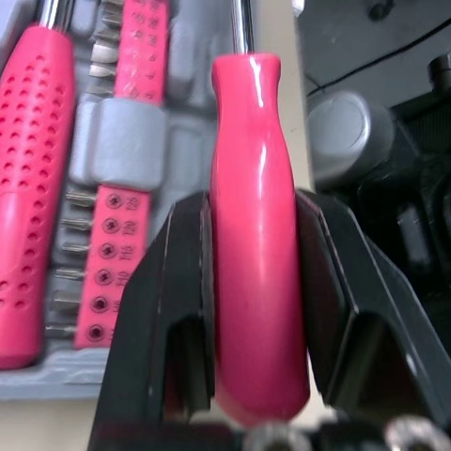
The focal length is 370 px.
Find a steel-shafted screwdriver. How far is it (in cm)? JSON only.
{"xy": [251, 310], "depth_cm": 7.1}
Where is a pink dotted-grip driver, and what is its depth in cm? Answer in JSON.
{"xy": [9, 207], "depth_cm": 9.3}
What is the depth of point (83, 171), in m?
0.10
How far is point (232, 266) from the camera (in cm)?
7.5
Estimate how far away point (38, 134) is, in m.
0.10
